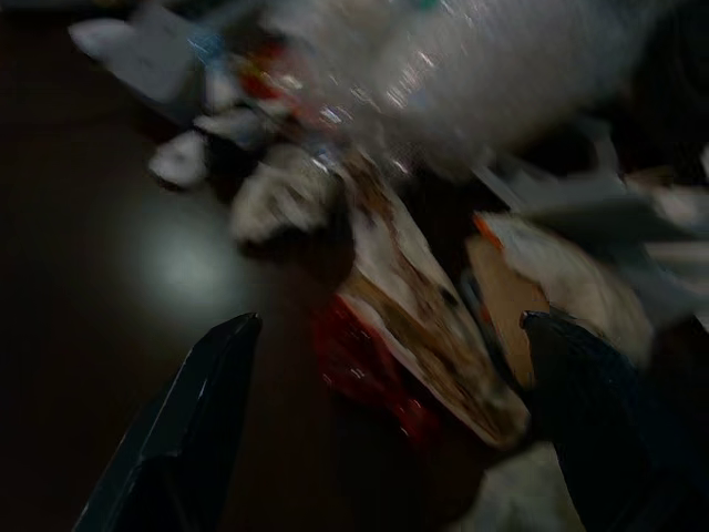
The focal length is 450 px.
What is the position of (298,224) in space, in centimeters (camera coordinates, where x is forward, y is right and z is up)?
(20.2, -2.5, 1.7)

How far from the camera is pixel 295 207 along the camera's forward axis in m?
0.199

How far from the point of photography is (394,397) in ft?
0.504

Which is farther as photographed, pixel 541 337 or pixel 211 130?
pixel 211 130

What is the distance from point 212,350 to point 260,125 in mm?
142

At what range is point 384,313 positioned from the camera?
0.160 meters

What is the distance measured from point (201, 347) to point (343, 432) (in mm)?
78

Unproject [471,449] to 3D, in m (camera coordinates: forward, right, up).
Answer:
(0.147, 0.039, -0.062)

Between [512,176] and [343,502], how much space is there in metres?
0.139

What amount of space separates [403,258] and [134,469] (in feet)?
0.405

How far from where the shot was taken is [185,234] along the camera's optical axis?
8.29 inches

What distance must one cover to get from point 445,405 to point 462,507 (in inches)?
1.19

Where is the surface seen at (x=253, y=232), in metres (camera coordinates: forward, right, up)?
(0.202, -0.045, 0.013)

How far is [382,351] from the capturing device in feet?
0.518

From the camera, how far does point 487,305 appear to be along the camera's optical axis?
149 mm

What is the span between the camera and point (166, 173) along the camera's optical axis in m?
0.224

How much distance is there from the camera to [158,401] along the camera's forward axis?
7.5 cm

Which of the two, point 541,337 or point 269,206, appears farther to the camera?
point 269,206

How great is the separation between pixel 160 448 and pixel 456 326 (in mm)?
111

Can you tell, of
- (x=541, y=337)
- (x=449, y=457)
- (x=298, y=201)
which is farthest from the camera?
(x=298, y=201)

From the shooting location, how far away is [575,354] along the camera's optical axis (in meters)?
0.085

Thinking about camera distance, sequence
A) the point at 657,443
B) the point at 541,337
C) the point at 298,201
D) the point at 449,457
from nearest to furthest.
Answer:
the point at 657,443
the point at 541,337
the point at 449,457
the point at 298,201
